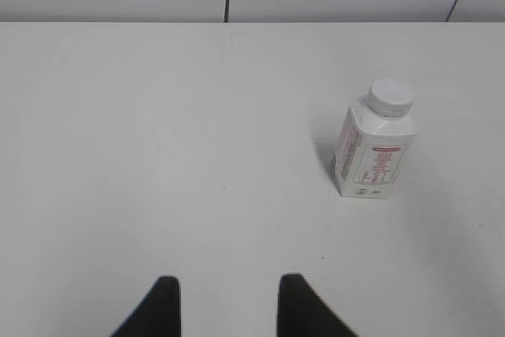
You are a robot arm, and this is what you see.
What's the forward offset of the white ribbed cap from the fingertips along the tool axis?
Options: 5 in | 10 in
10 in

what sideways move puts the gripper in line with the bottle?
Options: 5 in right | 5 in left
5 in right

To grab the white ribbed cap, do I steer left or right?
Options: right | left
right

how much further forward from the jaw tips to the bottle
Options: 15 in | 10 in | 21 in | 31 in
10 in

